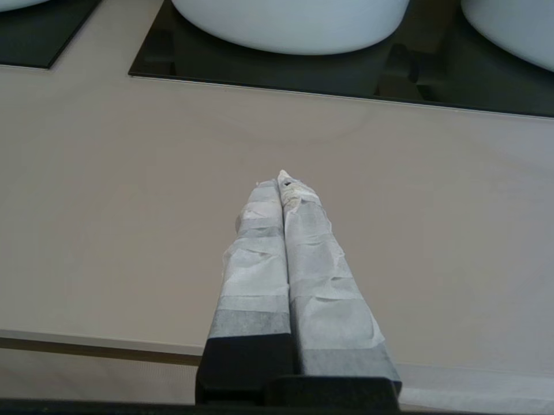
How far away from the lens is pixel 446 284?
25.3cm

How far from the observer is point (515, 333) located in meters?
0.238

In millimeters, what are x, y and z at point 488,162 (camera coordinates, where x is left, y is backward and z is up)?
(-180, -328, 39)

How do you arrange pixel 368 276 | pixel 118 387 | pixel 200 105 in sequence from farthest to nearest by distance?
1. pixel 200 105
2. pixel 368 276
3. pixel 118 387

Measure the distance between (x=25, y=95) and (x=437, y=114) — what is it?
38.3 cm

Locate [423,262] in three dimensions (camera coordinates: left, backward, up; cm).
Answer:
(-10.0, -26.1, -3.8)

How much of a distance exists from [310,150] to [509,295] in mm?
175

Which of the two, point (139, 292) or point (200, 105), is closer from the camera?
point (139, 292)

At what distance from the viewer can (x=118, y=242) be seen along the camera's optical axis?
24.5 cm

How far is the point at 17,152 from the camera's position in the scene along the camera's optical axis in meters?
0.282

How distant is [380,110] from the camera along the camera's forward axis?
35.4cm

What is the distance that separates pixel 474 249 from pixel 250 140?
0.189 metres

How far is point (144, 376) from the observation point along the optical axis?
200mm

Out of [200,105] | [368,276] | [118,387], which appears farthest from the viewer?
[200,105]

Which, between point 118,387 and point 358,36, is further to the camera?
point 358,36

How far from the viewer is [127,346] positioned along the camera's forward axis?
0.678 feet

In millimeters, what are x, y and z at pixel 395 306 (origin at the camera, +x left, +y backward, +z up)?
(-74, -239, -63)

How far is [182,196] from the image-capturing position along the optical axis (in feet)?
0.898

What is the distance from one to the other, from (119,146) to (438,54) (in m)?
0.350

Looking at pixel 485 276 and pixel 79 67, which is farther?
pixel 79 67

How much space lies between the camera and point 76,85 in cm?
33.5

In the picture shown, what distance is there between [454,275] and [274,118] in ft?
0.627

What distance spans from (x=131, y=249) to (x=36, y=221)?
0.243 feet
